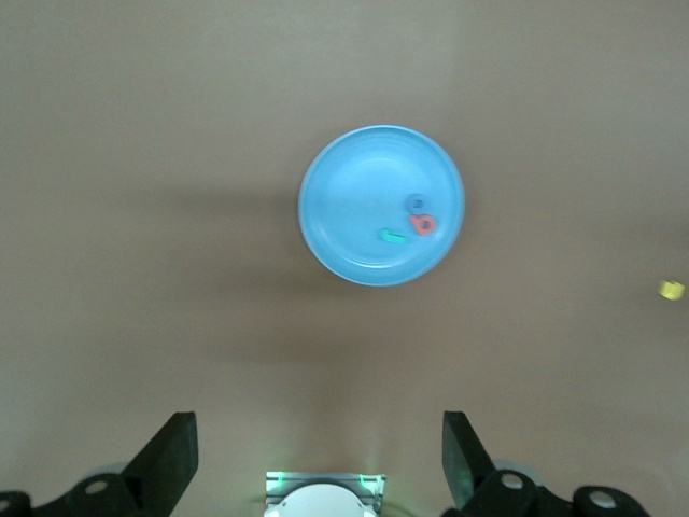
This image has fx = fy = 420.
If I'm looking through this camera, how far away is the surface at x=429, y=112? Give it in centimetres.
~49.4 cm

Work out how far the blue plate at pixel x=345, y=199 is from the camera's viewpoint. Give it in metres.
~0.515 m

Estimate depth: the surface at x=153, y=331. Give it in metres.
~0.560 m

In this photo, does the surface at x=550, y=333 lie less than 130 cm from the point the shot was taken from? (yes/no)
yes

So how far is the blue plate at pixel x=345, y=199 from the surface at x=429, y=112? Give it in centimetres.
~14.3 cm

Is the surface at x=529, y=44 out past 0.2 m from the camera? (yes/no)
yes

